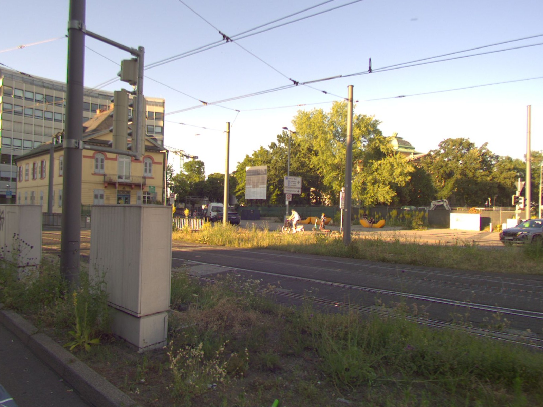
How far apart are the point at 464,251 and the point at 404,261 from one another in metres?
4.20

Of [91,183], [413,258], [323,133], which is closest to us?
[413,258]

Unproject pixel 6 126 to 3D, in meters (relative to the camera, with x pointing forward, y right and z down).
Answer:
(61.89, -51.17, -14.51)

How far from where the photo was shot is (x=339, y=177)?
63.1 metres

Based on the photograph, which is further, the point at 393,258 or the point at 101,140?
the point at 101,140

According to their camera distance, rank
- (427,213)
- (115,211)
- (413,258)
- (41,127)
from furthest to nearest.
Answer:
(41,127), (427,213), (413,258), (115,211)

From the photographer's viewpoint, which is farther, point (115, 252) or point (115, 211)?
point (115, 252)

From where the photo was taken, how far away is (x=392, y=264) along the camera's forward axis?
1006 centimetres

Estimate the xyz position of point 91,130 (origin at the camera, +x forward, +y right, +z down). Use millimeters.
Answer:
(41106, -22653, -8991)

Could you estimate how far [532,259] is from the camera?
1098 cm

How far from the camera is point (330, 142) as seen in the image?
58415mm

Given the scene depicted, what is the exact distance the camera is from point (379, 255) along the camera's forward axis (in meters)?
10.8

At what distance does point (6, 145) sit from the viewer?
62.0 metres

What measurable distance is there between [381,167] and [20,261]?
195 ft

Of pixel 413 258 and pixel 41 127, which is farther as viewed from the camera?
pixel 41 127

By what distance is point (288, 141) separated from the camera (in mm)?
67015

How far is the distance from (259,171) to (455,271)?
54.1 metres

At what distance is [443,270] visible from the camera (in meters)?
9.30

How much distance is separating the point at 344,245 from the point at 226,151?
30.4 ft

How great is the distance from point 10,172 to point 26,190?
18727 mm

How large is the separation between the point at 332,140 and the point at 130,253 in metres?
51.2

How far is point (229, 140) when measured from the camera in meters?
19.7

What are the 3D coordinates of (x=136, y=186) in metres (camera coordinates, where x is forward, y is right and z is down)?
(40.46, -16.59, -2.04)
